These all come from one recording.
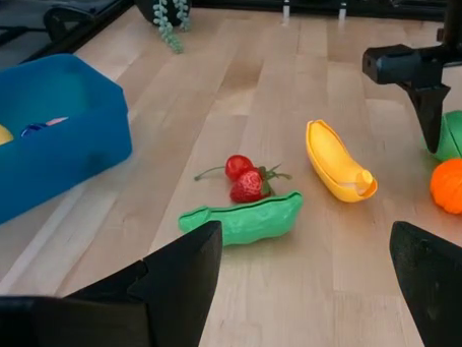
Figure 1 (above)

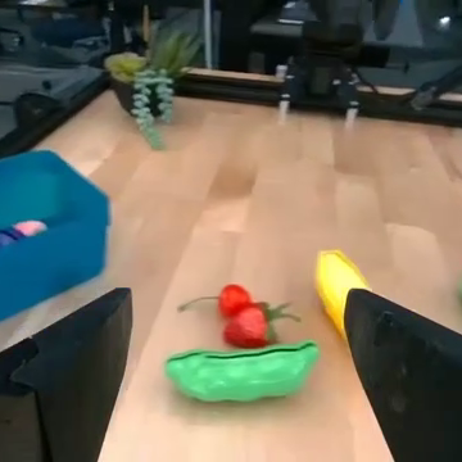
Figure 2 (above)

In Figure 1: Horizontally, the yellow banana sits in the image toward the right.
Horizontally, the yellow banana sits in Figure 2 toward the right.
